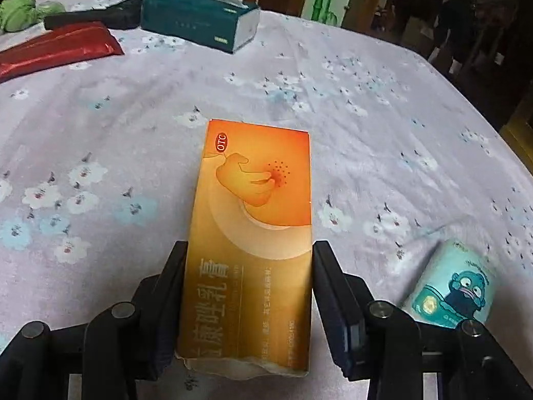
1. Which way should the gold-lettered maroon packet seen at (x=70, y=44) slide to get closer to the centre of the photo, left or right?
right
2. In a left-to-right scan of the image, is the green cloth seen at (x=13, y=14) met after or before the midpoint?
before
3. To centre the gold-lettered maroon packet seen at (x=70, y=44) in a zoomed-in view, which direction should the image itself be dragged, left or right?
right
